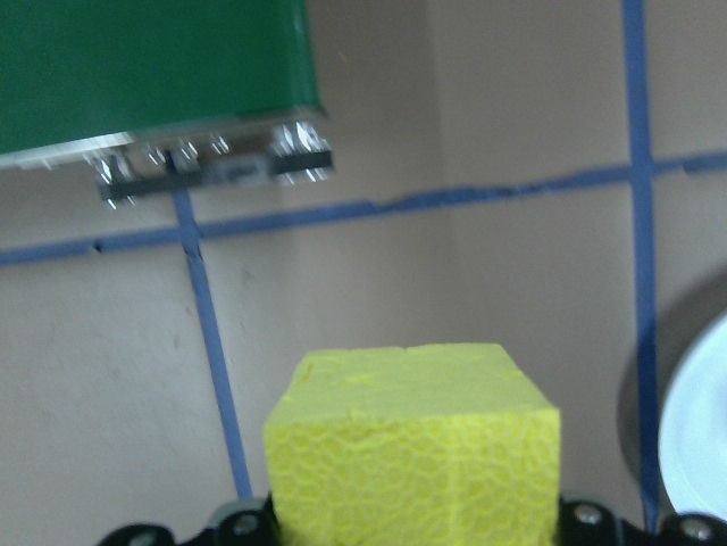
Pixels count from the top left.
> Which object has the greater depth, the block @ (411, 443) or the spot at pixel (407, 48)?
The spot at pixel (407, 48)
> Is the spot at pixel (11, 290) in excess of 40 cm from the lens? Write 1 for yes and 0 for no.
0
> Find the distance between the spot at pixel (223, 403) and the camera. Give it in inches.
12.8 in
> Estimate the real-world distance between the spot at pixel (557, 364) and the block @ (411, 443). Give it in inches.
8.3 in
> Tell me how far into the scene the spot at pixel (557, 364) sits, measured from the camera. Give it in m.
0.293 m
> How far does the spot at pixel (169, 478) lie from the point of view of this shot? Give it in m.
0.343 m
